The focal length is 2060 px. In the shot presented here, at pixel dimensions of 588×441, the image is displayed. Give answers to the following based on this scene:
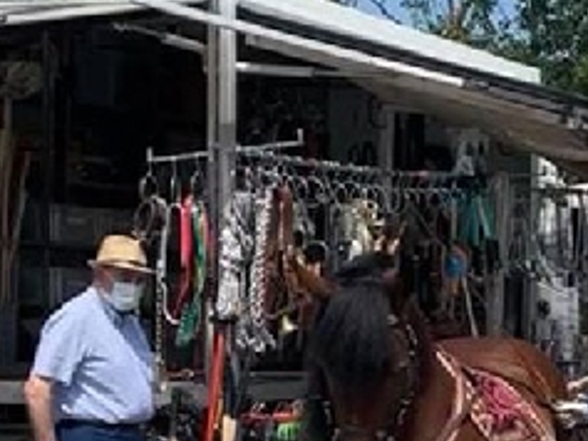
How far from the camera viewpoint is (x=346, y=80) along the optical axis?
12.0 m

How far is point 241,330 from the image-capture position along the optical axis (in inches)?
409

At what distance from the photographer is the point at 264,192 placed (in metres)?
10.7

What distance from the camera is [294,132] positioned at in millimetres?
13577

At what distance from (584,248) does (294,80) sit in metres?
3.58

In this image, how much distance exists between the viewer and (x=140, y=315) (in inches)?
418

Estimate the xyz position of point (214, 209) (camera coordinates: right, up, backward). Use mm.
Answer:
(-398, 55, -10515)

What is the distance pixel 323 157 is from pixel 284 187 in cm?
324

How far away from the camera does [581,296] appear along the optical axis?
594 inches

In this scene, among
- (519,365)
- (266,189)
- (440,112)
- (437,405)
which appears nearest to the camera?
(437,405)

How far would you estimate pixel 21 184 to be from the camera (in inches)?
534

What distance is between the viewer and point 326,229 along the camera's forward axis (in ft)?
37.4

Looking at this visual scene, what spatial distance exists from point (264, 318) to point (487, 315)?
10.9ft

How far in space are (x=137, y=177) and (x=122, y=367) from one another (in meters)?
5.21

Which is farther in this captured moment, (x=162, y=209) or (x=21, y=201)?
(x=21, y=201)

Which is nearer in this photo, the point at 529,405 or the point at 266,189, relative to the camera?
the point at 529,405

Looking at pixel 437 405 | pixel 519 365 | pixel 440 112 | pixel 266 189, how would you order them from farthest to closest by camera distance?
pixel 440 112 → pixel 266 189 → pixel 519 365 → pixel 437 405

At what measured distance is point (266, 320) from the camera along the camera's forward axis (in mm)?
10549

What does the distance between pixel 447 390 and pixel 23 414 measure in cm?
684

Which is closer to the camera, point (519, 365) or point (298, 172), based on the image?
point (519, 365)

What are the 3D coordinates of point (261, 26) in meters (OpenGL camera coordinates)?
(-0.16, 1.02, -10.92)

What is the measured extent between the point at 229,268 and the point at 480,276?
324 cm

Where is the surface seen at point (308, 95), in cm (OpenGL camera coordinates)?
(10, 84, -1393)
